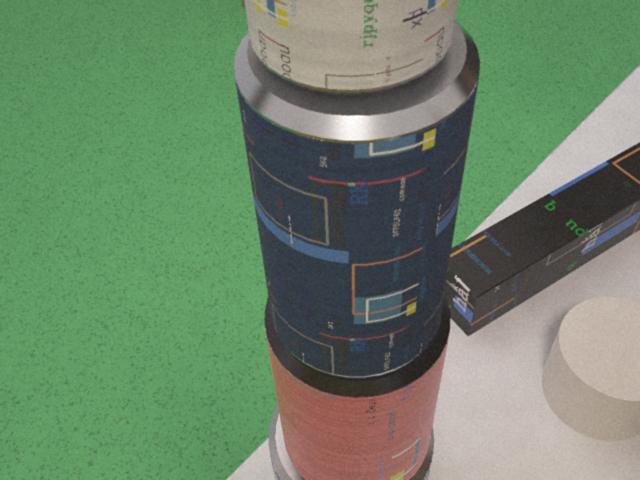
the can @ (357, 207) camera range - 7.6 inches
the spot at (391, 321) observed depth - 9.4 inches
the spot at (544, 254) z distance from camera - 17.0 inches
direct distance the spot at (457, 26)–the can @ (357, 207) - 2.2 inches
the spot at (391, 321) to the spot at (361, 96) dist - 3.4 inches
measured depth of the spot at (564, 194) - 18.2 inches
